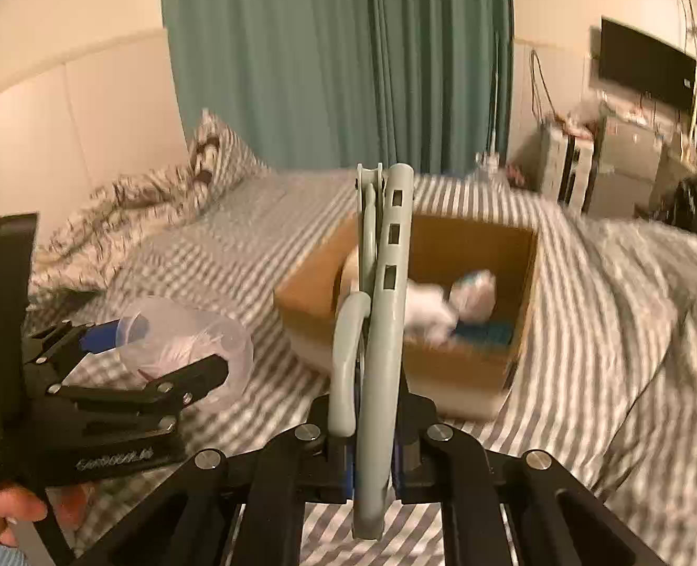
- larger camera distance the point at (x=419, y=184) or the point at (x=551, y=393): The point at (x=419, y=184)
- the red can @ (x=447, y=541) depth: Red can not visible
- pixel of the open brown cardboard box: (x=424, y=353)
